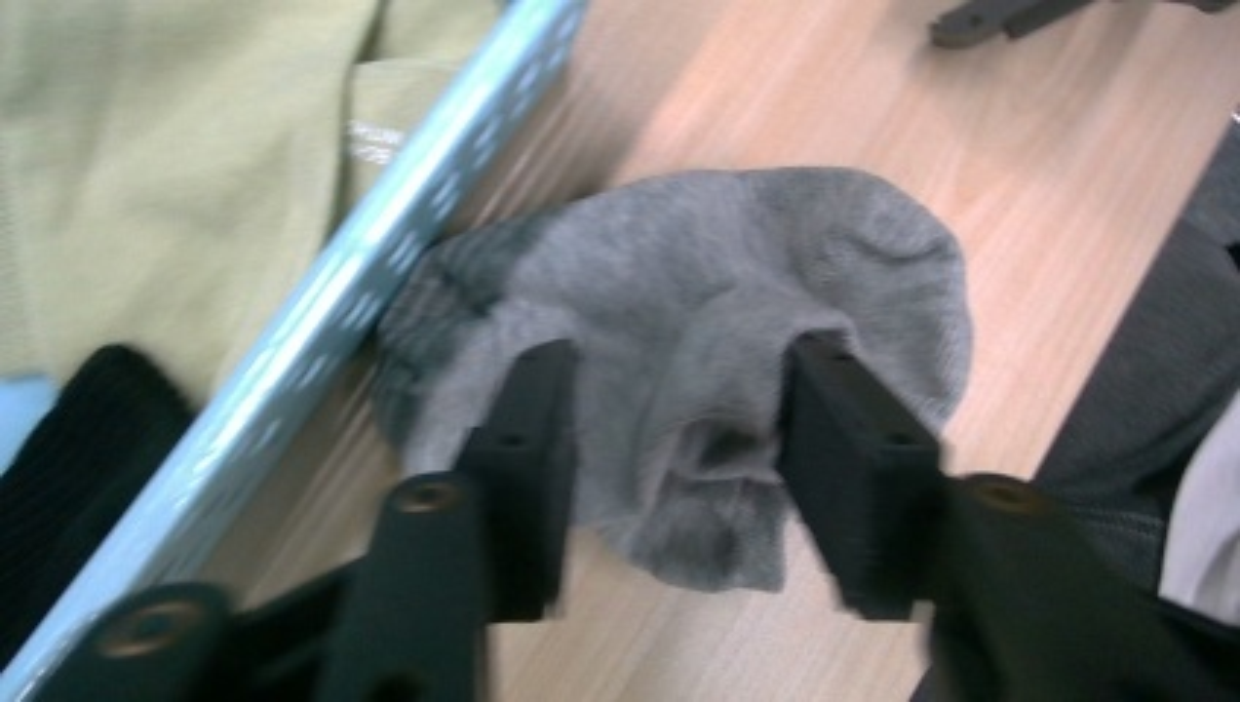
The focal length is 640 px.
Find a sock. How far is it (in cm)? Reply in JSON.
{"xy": [703, 337], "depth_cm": 12.1}
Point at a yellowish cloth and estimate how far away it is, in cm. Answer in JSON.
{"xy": [162, 162], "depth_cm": 13.7}
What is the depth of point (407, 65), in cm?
12.9
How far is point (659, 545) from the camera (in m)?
0.159
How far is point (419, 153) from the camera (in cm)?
8.3
